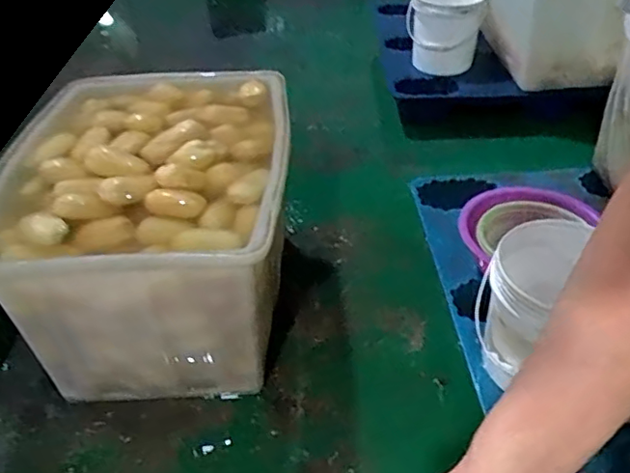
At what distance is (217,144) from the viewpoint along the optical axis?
54.63 inches

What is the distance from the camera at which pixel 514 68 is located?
2299 millimetres

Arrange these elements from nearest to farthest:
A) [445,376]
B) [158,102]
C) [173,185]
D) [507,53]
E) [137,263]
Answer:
[137,263] → [173,185] → [445,376] → [158,102] → [507,53]

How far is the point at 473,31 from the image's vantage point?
2.34 meters

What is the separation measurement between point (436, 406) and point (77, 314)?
80.6 centimetres

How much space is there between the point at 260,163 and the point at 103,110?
1.621 feet

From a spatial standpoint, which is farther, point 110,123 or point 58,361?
point 110,123

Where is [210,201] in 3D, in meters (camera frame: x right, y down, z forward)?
(-0.212, -0.072, 1.220)

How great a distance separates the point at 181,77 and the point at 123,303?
70.6 centimetres

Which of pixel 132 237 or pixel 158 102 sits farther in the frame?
pixel 158 102

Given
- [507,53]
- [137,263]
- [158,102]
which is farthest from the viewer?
[507,53]

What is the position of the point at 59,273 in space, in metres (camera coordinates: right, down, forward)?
(-0.481, 0.070, 1.131)

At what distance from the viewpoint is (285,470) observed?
4.151 ft

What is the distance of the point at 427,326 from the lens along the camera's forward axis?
152.0 centimetres

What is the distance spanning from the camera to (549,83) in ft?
7.69

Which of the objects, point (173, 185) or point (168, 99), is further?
point (168, 99)

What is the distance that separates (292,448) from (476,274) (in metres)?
0.58

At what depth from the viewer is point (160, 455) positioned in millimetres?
1298

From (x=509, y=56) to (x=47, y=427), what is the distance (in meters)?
2.00

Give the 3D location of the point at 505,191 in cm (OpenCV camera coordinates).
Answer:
(48.3, -11.4, 151.3)

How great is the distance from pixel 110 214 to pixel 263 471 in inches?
24.31

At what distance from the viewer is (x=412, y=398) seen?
139.3cm

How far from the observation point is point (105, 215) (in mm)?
1196
